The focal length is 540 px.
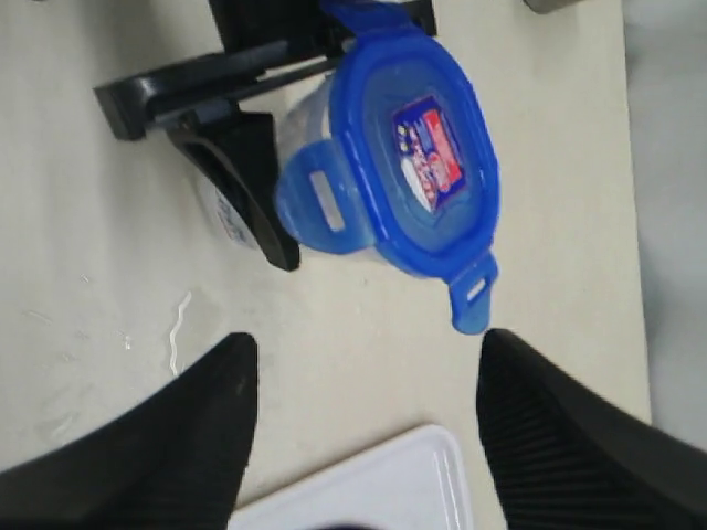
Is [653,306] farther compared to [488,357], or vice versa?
[653,306]

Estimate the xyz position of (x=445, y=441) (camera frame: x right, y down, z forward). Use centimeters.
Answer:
(7.4, 15.8, 43.7)

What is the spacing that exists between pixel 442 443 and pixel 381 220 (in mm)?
331

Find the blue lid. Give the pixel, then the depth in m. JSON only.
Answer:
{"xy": [409, 166], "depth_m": 0.170}

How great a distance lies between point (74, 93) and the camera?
1.011 ft

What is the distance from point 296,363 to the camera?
379 millimetres

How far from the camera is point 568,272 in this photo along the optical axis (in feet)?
1.736

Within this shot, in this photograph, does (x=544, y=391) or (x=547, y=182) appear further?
(x=547, y=182)

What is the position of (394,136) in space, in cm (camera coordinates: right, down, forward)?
(1.3, -3.3, 16.8)

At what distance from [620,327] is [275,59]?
1.637 ft

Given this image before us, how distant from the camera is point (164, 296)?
33.4 cm

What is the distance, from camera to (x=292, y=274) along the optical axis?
377 millimetres

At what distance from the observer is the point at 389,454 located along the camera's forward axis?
412 millimetres

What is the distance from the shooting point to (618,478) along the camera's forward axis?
0.062m

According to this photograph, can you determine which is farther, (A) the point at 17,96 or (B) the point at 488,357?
(A) the point at 17,96

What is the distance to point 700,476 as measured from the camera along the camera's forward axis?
0.063 m

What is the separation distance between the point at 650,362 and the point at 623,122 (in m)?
0.263

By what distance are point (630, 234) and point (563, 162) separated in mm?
127
